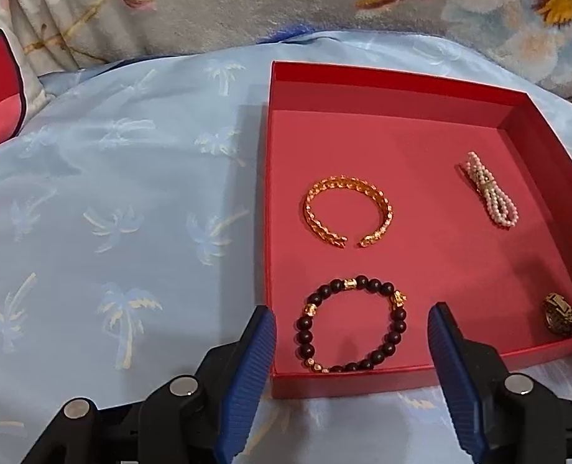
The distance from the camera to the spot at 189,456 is 6.2 cm.
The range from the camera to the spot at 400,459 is 16.0 cm.
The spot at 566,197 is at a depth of 24.9 cm.
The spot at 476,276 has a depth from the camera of 23.3 cm.
